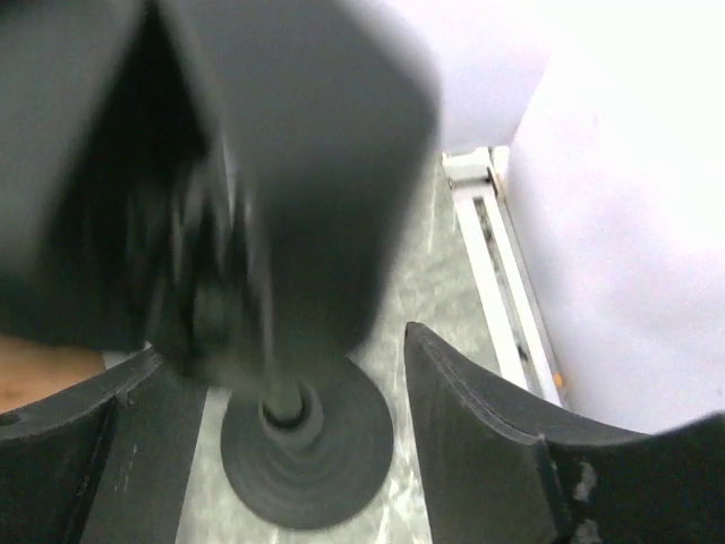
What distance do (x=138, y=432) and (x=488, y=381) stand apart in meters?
0.067

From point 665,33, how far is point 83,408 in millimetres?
279

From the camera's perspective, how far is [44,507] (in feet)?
0.195

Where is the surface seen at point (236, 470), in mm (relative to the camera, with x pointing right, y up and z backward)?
(-81, -126, -307)

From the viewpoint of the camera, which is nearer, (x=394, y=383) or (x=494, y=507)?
(x=494, y=507)

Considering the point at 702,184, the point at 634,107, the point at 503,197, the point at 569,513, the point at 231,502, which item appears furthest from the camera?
the point at 503,197

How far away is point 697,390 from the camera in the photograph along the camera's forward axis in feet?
0.834

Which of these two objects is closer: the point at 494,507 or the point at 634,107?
the point at 494,507

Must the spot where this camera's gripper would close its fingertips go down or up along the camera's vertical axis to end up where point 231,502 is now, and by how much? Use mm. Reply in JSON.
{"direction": "down", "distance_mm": 125}

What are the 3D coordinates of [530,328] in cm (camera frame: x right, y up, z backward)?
(12.1, -4.1, -36.7)

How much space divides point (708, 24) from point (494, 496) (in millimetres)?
234

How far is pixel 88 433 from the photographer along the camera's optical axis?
7.0 cm

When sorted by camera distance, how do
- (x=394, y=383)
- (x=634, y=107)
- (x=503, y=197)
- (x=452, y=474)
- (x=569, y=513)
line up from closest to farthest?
(x=569, y=513) → (x=452, y=474) → (x=634, y=107) → (x=394, y=383) → (x=503, y=197)

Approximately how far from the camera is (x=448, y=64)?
0.321m

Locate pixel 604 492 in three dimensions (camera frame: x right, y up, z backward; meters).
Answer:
(0.023, -0.021, -0.050)

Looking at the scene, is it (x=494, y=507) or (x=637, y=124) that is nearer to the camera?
(x=494, y=507)

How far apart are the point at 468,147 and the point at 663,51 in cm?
18.3

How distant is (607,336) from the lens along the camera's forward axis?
0.322 metres

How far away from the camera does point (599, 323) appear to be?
12.99 inches

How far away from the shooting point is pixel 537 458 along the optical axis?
2.24 inches

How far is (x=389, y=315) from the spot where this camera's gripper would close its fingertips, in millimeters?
208

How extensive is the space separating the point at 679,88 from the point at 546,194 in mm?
138

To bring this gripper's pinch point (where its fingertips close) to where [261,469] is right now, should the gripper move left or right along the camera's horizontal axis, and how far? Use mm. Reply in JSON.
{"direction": "left", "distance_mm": 47}

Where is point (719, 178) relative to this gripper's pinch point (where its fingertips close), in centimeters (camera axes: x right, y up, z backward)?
(17.0, 5.8, -7.3)

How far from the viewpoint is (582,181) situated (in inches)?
12.66

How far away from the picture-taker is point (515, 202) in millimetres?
405

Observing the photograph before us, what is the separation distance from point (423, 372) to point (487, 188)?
0.312 meters
